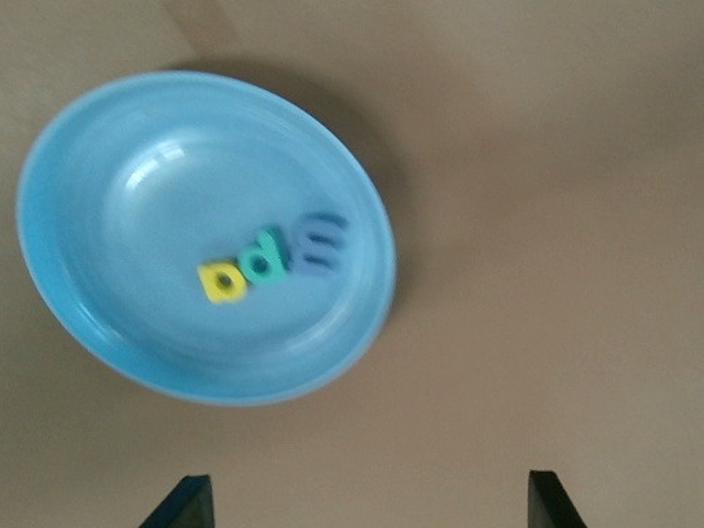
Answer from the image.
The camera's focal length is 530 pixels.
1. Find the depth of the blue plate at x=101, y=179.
about 28.2 cm
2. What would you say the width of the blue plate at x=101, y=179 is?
about 19.8 cm
